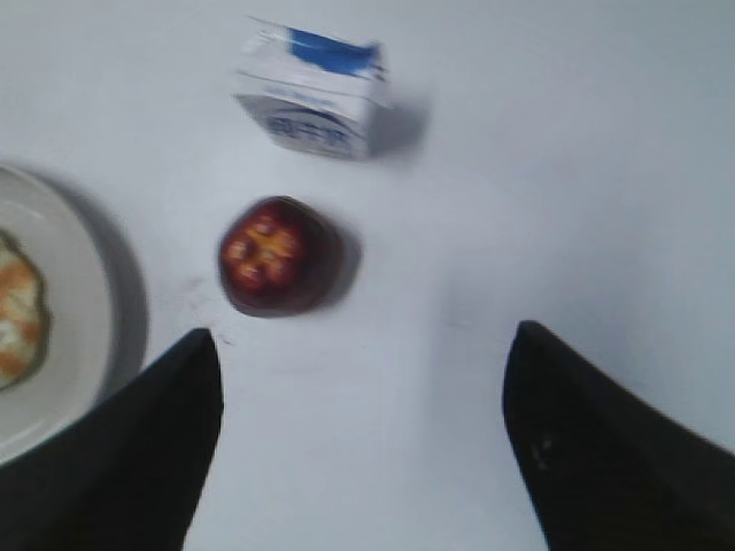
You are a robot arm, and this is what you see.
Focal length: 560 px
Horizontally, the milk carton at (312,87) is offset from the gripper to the left.
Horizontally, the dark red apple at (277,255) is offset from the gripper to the left.
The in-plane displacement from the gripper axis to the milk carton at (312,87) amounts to 2.0 centimetres left and 3.6 centimetres up.
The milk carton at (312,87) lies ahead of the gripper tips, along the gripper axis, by 16.8 centimetres.
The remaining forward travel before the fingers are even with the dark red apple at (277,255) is 15.2 centimetres.
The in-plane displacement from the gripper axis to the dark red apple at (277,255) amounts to 4.0 centimetres left and 4.1 centimetres down.
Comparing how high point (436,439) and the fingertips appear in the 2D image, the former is lower.
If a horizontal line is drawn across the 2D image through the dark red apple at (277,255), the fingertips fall below it.
